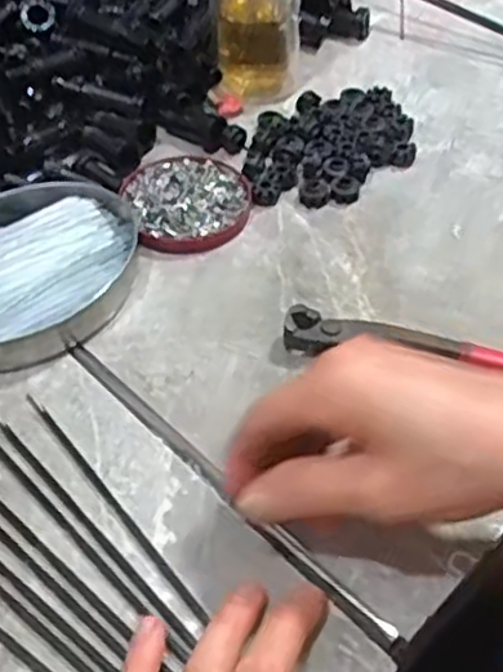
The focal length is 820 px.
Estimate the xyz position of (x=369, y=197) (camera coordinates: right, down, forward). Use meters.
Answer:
(0.077, -0.090, 0.527)

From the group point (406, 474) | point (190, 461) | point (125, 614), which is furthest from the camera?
point (190, 461)

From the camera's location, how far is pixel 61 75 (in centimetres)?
57.0

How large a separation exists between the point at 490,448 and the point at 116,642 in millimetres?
170

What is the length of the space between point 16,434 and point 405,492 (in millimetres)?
203

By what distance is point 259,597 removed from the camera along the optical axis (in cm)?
34.5

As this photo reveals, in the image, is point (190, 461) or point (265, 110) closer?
point (190, 461)

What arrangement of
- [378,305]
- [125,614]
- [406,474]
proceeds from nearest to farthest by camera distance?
[406,474] → [125,614] → [378,305]

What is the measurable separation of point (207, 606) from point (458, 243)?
0.267 m

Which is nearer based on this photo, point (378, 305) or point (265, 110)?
point (378, 305)

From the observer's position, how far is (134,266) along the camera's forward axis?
19.11 inches

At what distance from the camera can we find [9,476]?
1.288 feet

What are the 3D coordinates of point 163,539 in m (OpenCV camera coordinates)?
(-0.039, 0.090, 0.371)

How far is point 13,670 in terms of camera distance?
33.5cm

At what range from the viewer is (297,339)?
0.430 meters

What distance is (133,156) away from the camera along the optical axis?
535 mm

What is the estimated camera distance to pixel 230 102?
1.911 feet

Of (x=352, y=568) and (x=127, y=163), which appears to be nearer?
(x=352, y=568)

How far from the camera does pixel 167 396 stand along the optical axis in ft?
1.387

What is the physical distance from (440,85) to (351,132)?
106mm

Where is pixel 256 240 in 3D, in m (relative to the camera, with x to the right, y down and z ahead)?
(0.003, -0.059, 0.500)

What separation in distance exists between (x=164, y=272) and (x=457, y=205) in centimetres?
19.3

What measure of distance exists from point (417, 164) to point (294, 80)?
0.441 feet
